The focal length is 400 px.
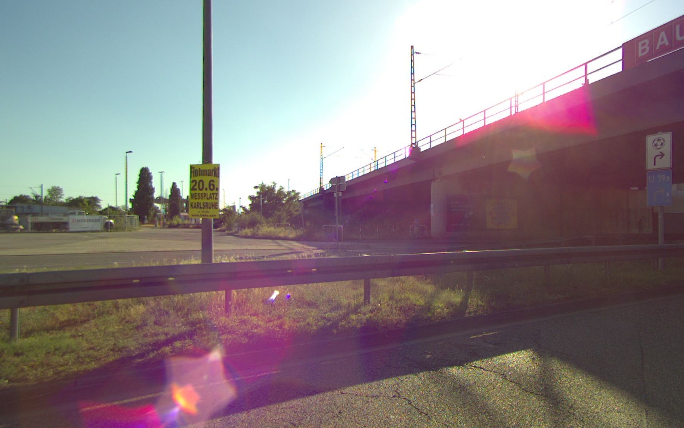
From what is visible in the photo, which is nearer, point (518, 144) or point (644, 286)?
point (644, 286)

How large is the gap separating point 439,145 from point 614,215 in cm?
2488

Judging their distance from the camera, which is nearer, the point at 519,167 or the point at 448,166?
the point at 519,167

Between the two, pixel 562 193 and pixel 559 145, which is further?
pixel 562 193

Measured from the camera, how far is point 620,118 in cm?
1668

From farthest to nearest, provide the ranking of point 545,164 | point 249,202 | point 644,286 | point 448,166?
1. point 249,202
2. point 448,166
3. point 545,164
4. point 644,286

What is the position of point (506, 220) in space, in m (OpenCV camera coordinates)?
(14.51, 0.56, 34.67)

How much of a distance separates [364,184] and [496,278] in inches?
1825

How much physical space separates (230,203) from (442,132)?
40840 mm

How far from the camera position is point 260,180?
59.0 metres

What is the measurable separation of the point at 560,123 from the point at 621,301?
1583 cm

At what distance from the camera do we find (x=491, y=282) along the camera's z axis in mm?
7307

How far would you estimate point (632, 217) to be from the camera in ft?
135

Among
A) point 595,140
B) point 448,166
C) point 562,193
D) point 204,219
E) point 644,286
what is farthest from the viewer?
point 562,193

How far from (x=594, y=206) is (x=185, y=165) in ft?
140

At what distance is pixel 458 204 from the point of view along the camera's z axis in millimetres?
32883

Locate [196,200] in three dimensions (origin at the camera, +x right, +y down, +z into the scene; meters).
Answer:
(-2.50, -0.23, 6.94)

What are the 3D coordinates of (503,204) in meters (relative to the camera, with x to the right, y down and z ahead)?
(14.31, -0.82, 34.66)

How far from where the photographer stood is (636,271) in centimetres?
843

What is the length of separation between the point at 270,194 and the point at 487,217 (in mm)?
32490

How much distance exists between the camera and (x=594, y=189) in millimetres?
39138

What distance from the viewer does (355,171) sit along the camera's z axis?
5092 centimetres

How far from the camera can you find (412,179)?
123 feet
